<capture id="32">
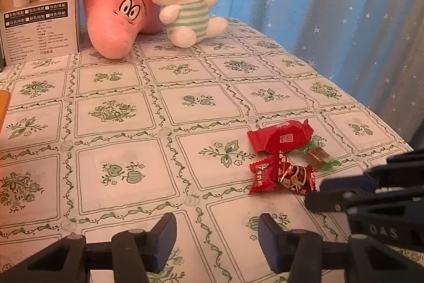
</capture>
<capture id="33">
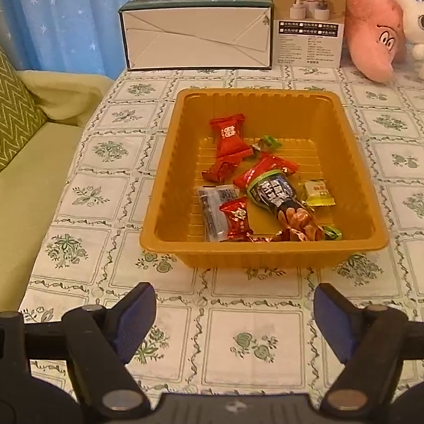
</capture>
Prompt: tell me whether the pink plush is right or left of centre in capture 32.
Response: left

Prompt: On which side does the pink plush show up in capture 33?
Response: right

